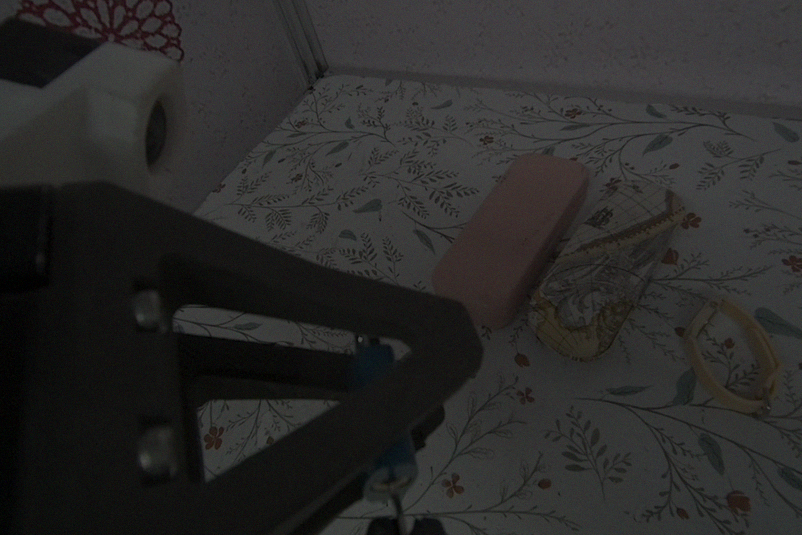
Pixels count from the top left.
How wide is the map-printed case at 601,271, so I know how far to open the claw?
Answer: 6 centimeters
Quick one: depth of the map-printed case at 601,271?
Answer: 34 centimeters
